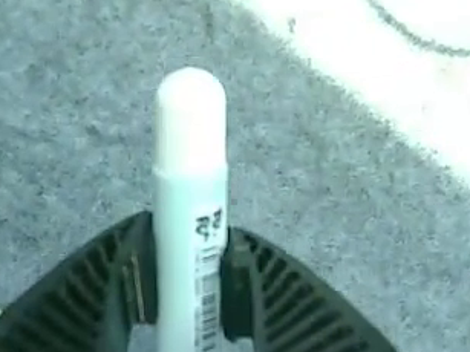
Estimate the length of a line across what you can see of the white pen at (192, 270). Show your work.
Real size ≈ 1.1 cm
Edge pixels: (156, 270), (219, 270)
Apparent size = 219 − 156 = 63 px
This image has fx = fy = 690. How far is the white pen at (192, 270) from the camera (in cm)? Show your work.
Distance from the camera = focal length × real size / apparent size = 690 × 1.1 / 63 = 12.0 cm
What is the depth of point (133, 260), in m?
0.117
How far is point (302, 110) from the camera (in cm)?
21.2
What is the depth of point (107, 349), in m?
0.099
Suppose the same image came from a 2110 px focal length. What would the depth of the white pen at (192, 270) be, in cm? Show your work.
Distance from the camera = focal length × real size / apparent size = 2110 × 1.1 / 63 = 36.8 cm
